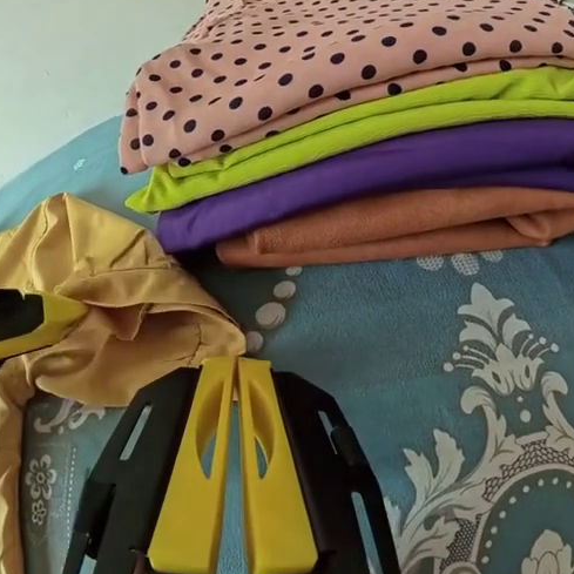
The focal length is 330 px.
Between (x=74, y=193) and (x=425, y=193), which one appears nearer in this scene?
(x=425, y=193)

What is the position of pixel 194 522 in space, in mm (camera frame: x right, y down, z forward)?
(-18, 48, 54)

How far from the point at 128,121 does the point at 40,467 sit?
0.23 metres

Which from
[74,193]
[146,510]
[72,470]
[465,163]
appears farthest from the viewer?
[74,193]

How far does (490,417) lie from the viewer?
134 mm

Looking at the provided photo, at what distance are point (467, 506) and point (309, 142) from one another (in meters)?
0.17

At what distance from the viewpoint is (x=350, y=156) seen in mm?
142

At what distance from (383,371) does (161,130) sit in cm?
15.5

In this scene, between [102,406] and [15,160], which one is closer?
[102,406]

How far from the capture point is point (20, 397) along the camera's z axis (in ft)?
0.61

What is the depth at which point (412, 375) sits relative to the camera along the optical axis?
0.507ft

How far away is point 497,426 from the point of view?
131 millimetres

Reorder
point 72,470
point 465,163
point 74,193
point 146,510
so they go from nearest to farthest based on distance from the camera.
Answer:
1. point 146,510
2. point 465,163
3. point 72,470
4. point 74,193

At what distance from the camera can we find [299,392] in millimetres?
99

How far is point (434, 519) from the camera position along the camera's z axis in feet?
0.37

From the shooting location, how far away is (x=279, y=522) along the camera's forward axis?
0.189 ft

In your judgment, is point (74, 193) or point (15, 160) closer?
point (74, 193)

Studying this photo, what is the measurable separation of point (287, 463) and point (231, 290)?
0.484ft

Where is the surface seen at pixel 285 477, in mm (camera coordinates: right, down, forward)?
(1, 44, 69)

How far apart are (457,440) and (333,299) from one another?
3.88 inches

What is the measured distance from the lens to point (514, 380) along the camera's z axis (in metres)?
0.14

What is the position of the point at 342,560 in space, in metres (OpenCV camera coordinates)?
(0.014, 0.053, 0.051)

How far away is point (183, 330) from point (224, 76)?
0.14 metres
